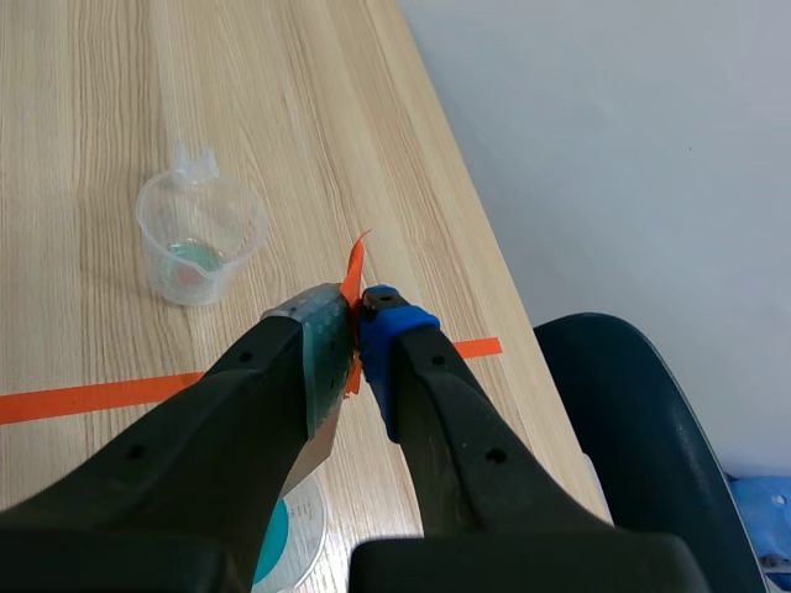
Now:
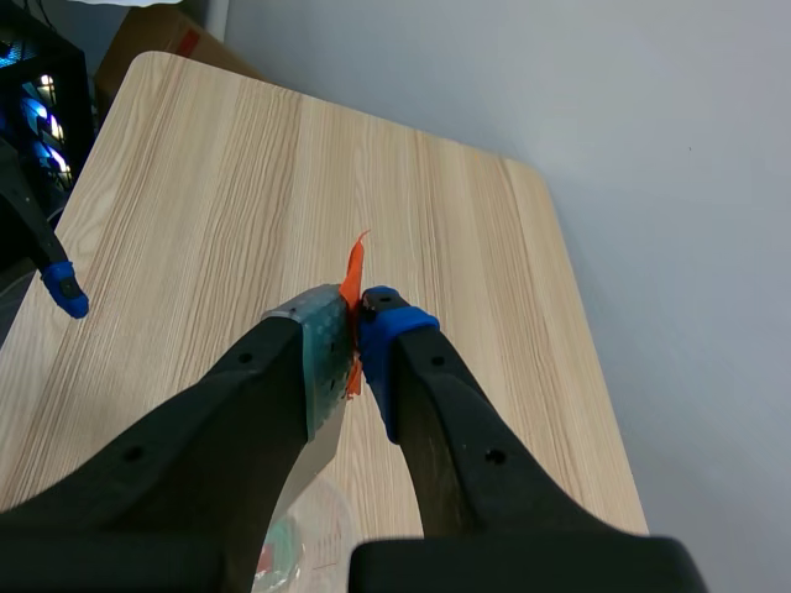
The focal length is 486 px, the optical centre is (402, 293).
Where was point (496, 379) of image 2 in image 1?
[369, 152]
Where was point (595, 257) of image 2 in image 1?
[449, 72]
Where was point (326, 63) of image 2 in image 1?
out of view
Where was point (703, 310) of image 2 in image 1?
[541, 108]
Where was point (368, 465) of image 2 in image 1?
[270, 211]
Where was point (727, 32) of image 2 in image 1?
out of view
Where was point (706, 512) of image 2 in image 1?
[564, 295]
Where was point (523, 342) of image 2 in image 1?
[389, 125]
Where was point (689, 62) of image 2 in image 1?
out of view
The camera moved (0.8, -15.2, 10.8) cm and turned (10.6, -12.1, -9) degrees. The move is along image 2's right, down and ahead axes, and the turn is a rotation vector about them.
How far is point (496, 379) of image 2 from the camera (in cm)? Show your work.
Match in image 1: (369, 152)
Lens distortion: small
With the camera's turn undone = (369, 152) rotated by (-10.6, 12.1, 9) degrees = (486, 249)
Disparity in y = 249 - 379 = -130 px
Pixels from centre = 249 - 293 = -44 px
Depth = (focal length * move down - pixels from centre * move ahead) / disparity = (486 * (-15.2) - (-44) * 10.8) / (-130) = (-7387.2 - (-475.2)) / (-130) = -6912 / (-130) = 53.2 cm
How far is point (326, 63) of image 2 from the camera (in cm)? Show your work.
Match in image 1: out of view, so can't triangulate
Depth by eye ≈ 86.4 cm
